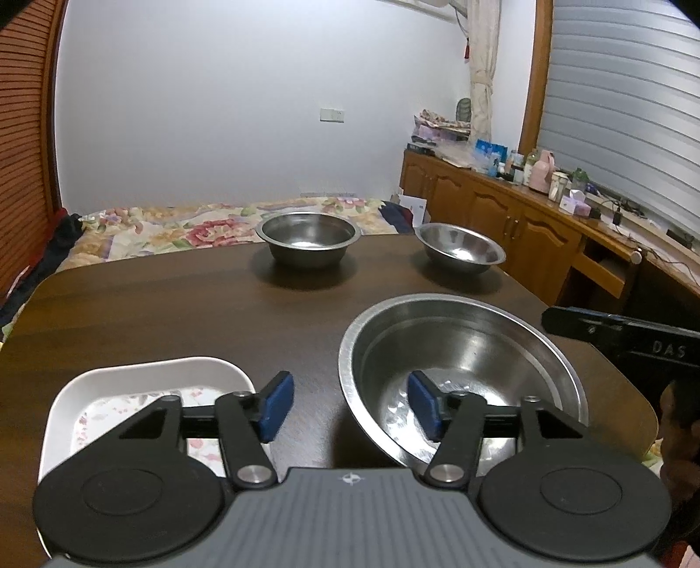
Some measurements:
How far off is pixel (x=446, y=148) from pixel (x=524, y=357)? I need it in centimeters. No need to be exact. Number only. 191
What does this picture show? It shows a gripper in front of a wooden table with metal bowls and a white tray on it, in a room with a floral-covered bed and a wooden cabinet.
Depth to pixel (x=257, y=283), please. I need it in centimeters. No need to be exact. Number only. 35
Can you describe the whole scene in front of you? I see a dark brown wooden table holding three shiny metal bowls and a white tray with a floral pattern, with my gripper's black and blue jaws in the foreground. Behind the table there is a flowery bedspread against a plain white wall. On the right, a long wooden cabinet cluttered with small items runs beneath a window with closed blinds.
I want to know how far the dark wooden counter at (x=174, y=315) is from the camera. I need it in centimeters. No need to be exact. Number only. 28
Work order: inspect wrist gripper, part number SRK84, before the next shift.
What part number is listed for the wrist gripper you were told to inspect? Part number SRK84.
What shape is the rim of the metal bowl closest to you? The rim of that bowl is round.
